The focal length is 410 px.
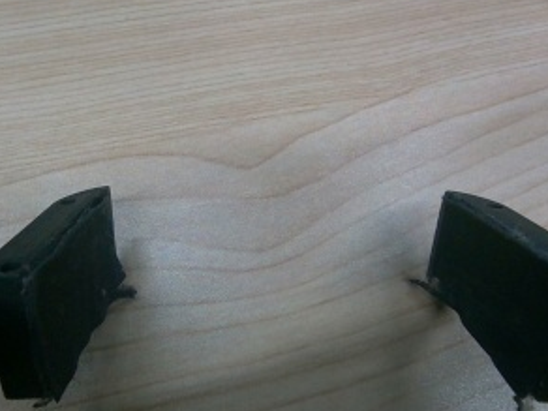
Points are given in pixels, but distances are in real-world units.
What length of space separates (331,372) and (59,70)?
0.150 m

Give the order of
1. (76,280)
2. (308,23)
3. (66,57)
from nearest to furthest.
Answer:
(76,280) → (66,57) → (308,23)

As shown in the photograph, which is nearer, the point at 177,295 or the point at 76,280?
the point at 76,280

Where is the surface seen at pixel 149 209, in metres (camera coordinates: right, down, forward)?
(-0.043, 0.001, 0.138)

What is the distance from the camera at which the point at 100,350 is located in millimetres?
119

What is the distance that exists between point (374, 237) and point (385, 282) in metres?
0.016

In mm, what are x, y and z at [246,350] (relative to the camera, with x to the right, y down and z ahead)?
(-9, 45, 126)

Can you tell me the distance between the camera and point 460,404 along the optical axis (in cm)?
12.9

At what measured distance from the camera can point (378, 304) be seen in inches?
5.40

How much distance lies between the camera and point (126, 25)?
0.168 meters

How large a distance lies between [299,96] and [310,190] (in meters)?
0.041

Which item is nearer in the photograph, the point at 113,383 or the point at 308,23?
the point at 113,383

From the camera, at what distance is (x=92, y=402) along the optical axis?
0.114 meters

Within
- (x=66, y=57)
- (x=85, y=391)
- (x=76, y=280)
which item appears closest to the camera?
(x=76, y=280)

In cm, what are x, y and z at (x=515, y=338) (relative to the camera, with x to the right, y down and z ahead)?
(4.6, 2.5, 8.2)

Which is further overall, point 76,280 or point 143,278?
point 143,278

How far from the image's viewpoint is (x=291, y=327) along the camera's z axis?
130mm

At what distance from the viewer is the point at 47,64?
155 mm

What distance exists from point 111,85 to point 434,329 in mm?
146

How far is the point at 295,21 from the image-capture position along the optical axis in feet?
0.595

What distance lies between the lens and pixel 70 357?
0.074 meters

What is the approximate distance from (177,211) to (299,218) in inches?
1.68

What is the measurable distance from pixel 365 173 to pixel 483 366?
7.4cm
